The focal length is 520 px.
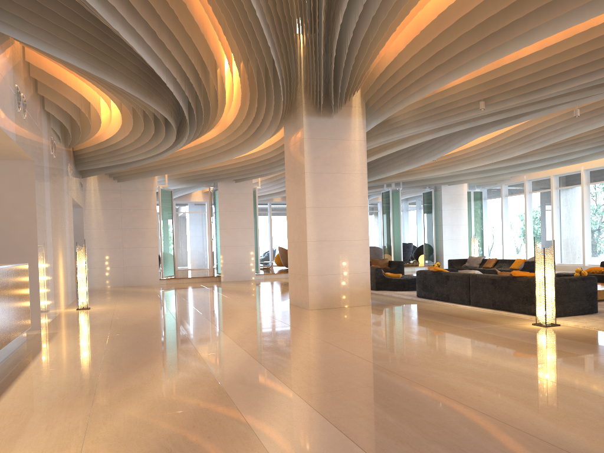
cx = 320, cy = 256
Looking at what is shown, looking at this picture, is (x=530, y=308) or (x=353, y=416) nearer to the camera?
(x=353, y=416)

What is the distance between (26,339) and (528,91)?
850cm

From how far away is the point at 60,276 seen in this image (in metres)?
10.6

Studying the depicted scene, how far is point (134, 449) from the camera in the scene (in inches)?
121

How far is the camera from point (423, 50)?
7476 mm

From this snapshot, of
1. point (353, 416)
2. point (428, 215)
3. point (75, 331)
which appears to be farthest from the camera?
point (428, 215)

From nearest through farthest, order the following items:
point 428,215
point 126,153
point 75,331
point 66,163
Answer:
1. point 75,331
2. point 66,163
3. point 126,153
4. point 428,215

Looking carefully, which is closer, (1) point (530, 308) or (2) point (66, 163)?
(1) point (530, 308)

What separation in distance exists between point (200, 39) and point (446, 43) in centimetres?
332

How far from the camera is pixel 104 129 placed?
40.2 ft

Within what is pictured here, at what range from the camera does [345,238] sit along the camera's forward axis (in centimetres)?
977

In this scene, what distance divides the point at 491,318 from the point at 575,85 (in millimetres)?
3820

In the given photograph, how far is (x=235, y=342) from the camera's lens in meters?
6.43

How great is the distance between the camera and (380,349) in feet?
18.9

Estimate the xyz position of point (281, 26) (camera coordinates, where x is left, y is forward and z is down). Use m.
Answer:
(0.48, 6.48, -2.85)

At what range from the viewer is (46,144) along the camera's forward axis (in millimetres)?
9387

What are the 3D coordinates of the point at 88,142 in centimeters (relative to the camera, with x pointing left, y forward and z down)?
(601, 1355, -296)

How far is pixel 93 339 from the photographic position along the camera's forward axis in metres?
7.02

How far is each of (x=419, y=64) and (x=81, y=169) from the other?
10790mm

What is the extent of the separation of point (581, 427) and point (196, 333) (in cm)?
523

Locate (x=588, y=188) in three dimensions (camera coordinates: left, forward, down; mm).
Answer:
(-9238, 17974, -2345)

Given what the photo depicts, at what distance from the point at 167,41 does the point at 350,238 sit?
15.6 feet
